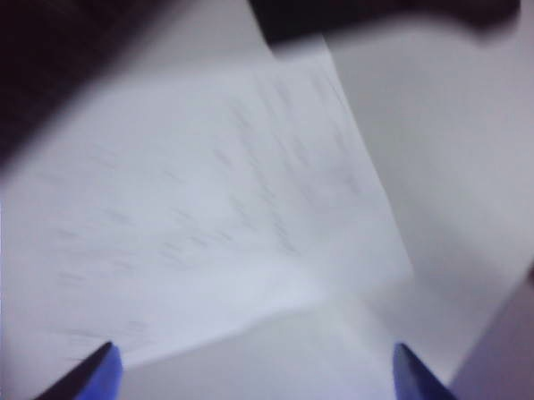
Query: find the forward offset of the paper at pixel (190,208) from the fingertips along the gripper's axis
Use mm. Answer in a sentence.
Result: The along-axis distance from the fingertips to the paper at pixel (190,208) works out to 201 millimetres.
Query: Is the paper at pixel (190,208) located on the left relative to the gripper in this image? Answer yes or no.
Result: Yes.
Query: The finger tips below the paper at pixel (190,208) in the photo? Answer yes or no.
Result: Yes.
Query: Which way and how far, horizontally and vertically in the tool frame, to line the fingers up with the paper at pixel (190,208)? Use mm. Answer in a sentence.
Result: To line the gripper up with the paper at pixel (190,208) in its own frame, it should move 73 millimetres left and 87 millimetres down.
